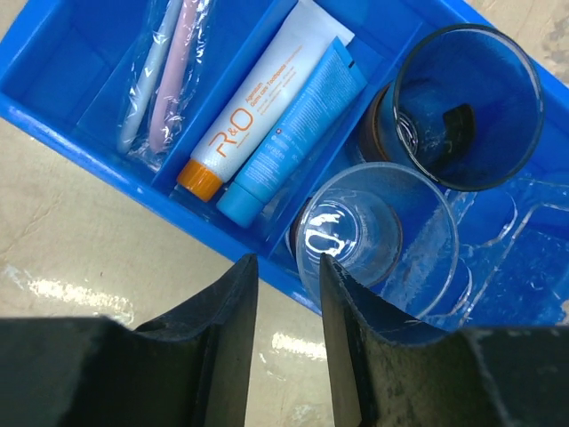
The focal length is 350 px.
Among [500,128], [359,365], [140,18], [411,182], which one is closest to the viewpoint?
[359,365]

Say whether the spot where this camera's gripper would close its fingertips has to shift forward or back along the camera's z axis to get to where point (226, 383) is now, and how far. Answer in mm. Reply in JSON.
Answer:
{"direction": "back", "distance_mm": 71}

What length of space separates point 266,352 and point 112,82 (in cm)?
23.4

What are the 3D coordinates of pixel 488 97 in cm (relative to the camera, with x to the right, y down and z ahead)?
(11.6, -7.1, 20.3)

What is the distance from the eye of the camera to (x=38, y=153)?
25.1 centimetres

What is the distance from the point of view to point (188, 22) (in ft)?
0.688

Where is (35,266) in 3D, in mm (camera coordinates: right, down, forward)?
(-188, 35, 254)

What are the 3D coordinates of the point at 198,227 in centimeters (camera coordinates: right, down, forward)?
(-4.9, 0.4, 18.4)

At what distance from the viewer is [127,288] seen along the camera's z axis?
0.264 metres

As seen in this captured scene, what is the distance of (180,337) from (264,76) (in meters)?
0.218

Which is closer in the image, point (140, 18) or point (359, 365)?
point (359, 365)

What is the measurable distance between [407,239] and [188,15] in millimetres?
190

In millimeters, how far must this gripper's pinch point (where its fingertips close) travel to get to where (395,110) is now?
88

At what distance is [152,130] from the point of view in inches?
9.33

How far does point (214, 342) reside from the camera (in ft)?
0.220

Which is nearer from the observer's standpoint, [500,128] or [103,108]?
[500,128]

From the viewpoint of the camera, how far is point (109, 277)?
261mm

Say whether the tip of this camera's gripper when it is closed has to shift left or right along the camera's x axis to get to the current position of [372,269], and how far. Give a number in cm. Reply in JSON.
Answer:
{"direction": "right", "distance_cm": 5.3}

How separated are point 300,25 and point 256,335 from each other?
239 millimetres

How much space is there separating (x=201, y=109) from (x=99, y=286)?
0.511ft

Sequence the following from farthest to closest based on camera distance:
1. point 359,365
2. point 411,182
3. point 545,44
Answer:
point 545,44 > point 411,182 > point 359,365

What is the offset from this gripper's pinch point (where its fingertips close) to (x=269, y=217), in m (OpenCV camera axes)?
(-0.015, -0.019, 0.117)

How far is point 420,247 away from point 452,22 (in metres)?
0.135

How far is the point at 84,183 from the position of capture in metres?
0.256

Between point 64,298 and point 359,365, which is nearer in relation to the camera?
point 359,365

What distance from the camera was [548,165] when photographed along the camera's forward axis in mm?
273

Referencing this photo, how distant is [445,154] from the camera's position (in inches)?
9.13
